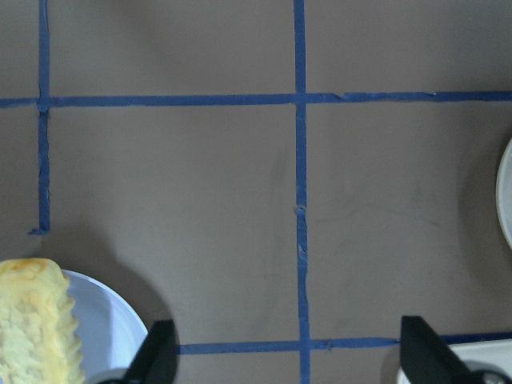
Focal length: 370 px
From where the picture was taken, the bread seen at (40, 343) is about 295 millimeters away.
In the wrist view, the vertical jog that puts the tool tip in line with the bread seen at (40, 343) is 78 millimeters down.
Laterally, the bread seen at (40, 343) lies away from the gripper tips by 186 millimeters left.
